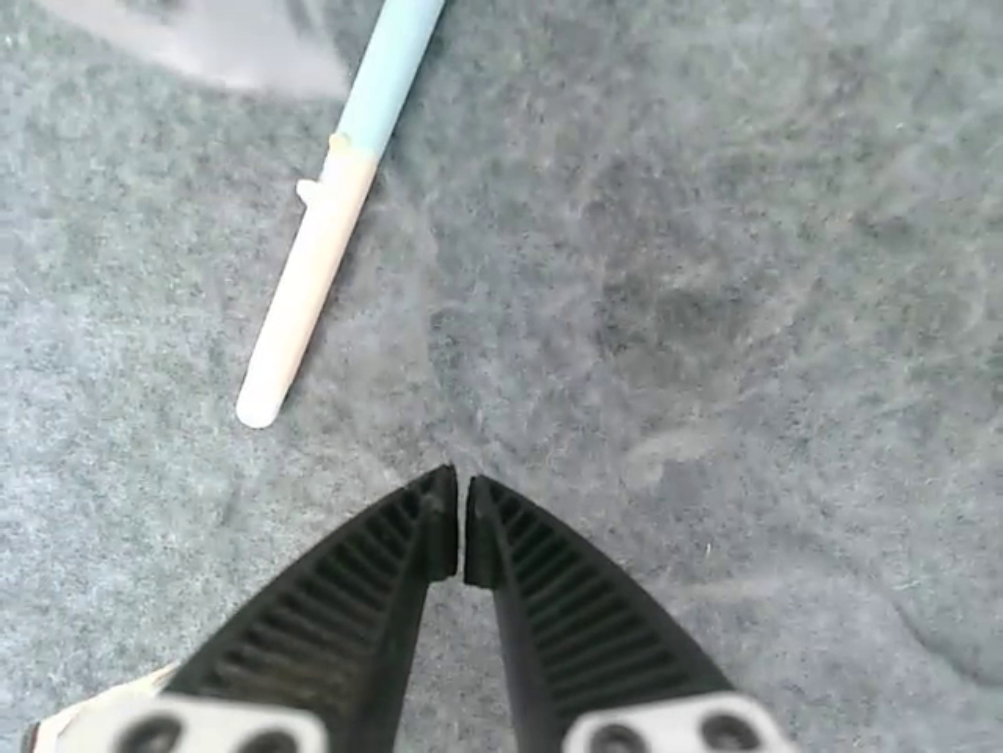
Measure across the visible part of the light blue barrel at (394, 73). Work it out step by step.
True size: about 1.2 cm
Edges: (362, 61), (412, 80)
Apparent size = sqrt((412 - 362)^2 + (80 - 61)^2) = 53 px
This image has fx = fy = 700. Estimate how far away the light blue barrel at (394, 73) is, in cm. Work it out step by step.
Depth = focal length * true size / apparent size = 700 * 1.2 / 53 = 15.8 cm
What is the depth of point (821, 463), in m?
0.188
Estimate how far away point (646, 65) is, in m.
0.164
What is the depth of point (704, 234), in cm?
17.3
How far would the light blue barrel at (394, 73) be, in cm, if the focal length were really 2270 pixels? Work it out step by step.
Depth = focal length * true size / apparent size = 2270 * 1.2 / 53 = 51.4 cm
